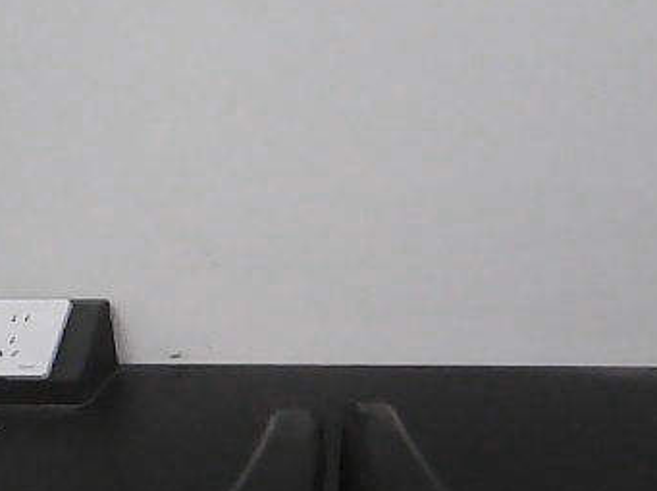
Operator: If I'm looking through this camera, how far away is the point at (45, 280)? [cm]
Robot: 92.3 cm
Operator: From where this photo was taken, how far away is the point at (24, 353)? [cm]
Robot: 86.7 cm
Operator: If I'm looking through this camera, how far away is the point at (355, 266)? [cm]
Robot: 88.0 cm
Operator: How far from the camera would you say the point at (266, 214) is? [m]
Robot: 0.875 m
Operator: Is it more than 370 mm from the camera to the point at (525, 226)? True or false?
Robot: true
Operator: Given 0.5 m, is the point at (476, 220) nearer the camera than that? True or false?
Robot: false
